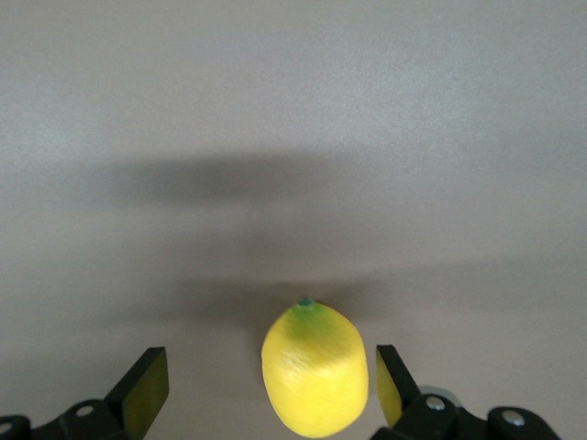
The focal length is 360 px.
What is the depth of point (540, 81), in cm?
19.9
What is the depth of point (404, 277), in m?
0.226
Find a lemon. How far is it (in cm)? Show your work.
Position in the image: (313, 353)
Edges: (264, 380), (365, 355)
Size in the image = sqrt((365 - 264)^2 + (380 - 355)^2) = 104 px
Physical size ≈ 5.4 cm
Distance from the camera = focal length * physical size / size in the image = 360 * 5.4 / 104 = 18.7 cm
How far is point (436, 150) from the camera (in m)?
0.209
